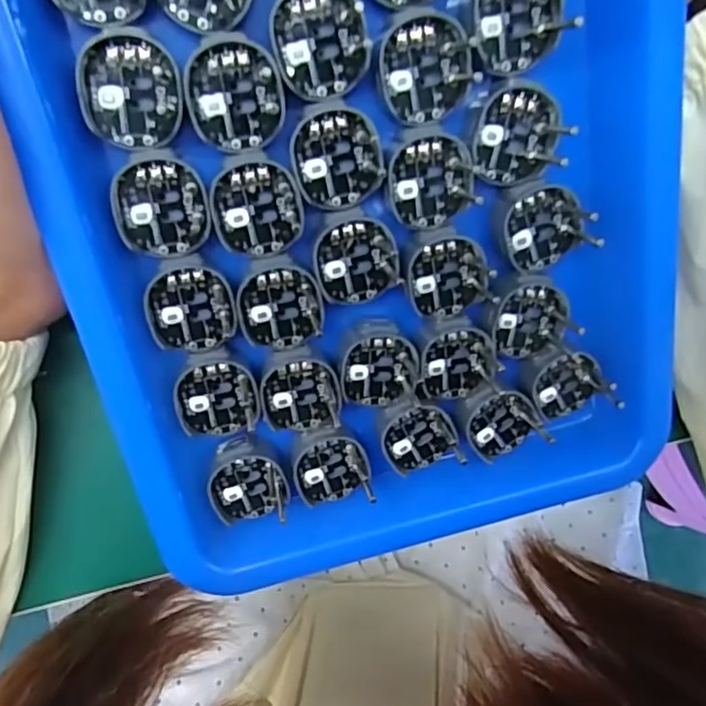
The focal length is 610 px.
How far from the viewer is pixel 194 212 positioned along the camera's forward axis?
0.173m

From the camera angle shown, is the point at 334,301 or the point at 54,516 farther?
the point at 54,516

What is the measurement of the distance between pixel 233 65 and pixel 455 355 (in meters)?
0.110

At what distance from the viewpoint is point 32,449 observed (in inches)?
7.60

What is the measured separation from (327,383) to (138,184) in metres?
0.082

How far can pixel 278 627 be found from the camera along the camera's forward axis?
35.1 cm

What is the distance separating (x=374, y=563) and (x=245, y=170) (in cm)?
28.9

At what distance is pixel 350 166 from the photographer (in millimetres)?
176

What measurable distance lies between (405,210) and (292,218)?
3.4cm

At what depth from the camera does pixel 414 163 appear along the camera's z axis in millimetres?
179

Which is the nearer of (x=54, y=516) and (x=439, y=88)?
(x=439, y=88)

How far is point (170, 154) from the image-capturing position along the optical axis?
16.7 cm

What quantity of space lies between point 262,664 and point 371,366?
0.231 m

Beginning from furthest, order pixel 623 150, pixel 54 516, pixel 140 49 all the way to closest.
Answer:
pixel 54 516 > pixel 623 150 > pixel 140 49

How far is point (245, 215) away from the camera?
0.176 m

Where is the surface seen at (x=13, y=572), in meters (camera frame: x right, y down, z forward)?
(-0.112, 0.072, 0.201)

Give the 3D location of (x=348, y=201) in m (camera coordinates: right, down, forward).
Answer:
(-0.001, -0.044, 0.180)

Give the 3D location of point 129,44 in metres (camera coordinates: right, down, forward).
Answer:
(-0.057, -0.079, 0.156)

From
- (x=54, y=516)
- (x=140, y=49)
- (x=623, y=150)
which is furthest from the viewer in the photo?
(x=54, y=516)

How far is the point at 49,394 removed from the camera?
200mm

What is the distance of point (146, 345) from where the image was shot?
175mm

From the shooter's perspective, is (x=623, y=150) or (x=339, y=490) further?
(x=339, y=490)

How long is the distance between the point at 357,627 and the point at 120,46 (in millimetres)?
309
